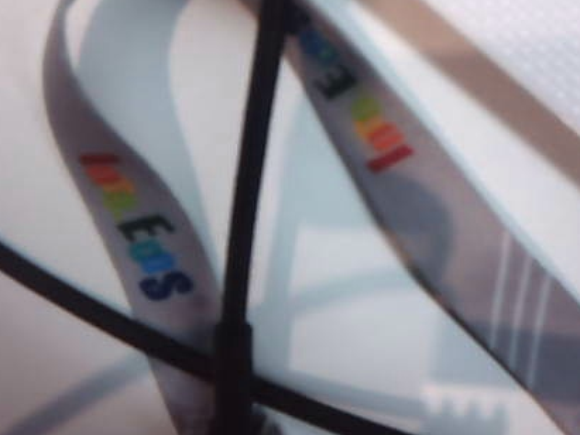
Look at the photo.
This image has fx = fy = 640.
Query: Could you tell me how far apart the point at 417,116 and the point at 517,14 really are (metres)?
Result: 0.019 meters
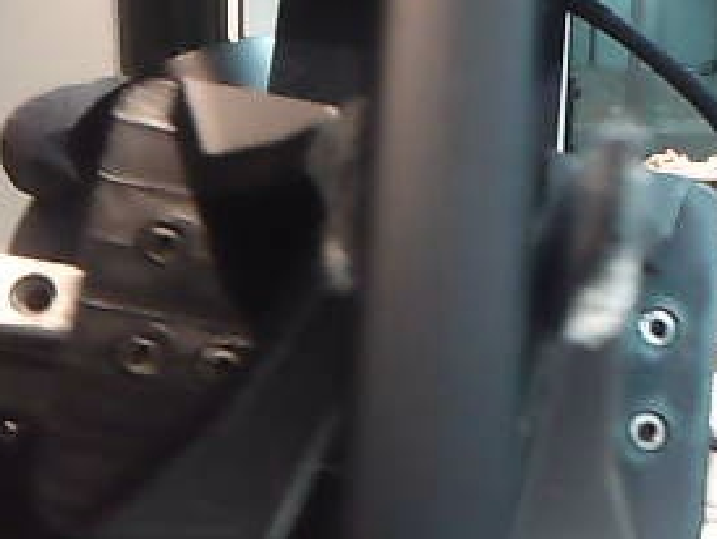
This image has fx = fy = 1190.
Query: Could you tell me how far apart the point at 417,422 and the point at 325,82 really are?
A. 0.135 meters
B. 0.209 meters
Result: A. 0.135 meters
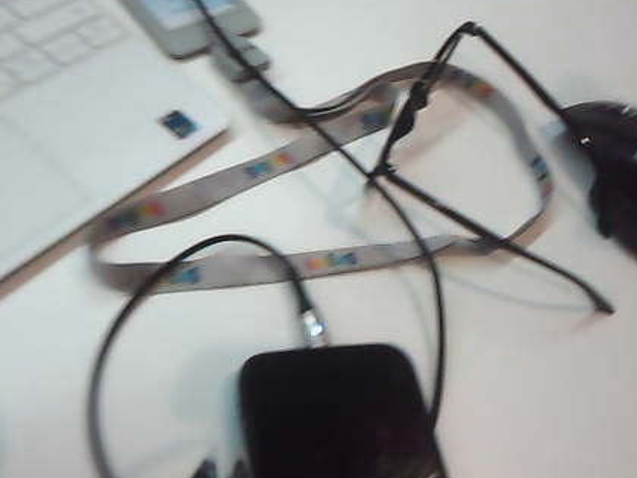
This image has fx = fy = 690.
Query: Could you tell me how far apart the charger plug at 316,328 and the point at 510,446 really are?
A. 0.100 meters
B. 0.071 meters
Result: A. 0.100 meters
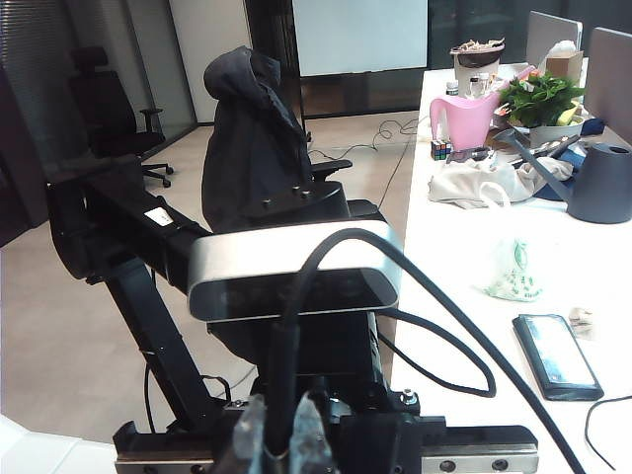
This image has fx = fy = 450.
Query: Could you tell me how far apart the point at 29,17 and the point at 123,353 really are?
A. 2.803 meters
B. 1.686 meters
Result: A. 2.803 meters
